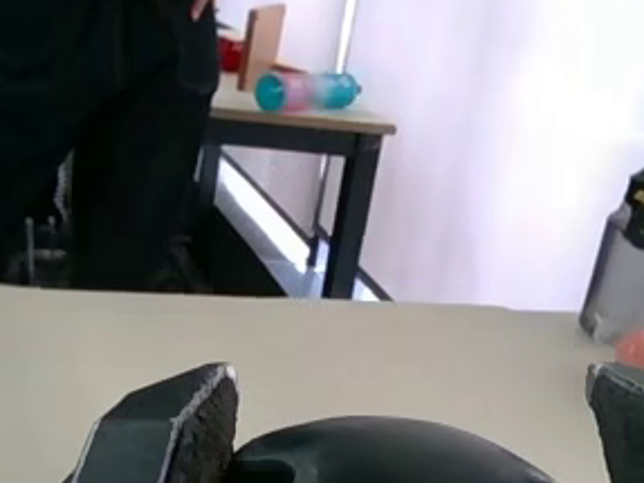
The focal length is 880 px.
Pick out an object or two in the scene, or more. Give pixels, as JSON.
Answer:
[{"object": "person", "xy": [95, 5]}]

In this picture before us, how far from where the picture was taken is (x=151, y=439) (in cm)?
7.5

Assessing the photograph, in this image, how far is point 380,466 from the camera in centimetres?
8.2

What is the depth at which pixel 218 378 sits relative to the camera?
3.55 inches

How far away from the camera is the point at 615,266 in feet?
2.985

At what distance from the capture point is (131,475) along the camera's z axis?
7.0cm

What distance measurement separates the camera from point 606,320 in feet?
3.036

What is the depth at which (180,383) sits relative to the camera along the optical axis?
87 mm
